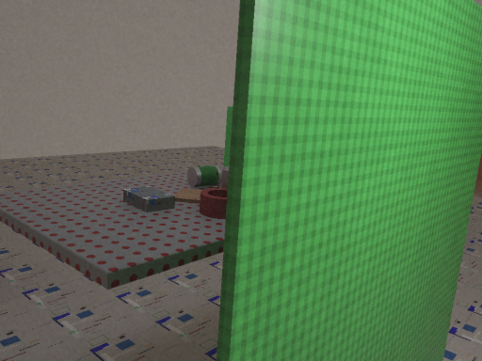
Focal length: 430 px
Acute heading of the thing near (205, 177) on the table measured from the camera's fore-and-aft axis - 52°
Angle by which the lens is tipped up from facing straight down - 78°
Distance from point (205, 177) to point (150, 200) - 31.0 centimetres
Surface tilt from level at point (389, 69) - 90°
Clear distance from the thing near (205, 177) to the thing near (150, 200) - 17.8 centimetres
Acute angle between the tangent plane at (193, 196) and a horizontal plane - 2°
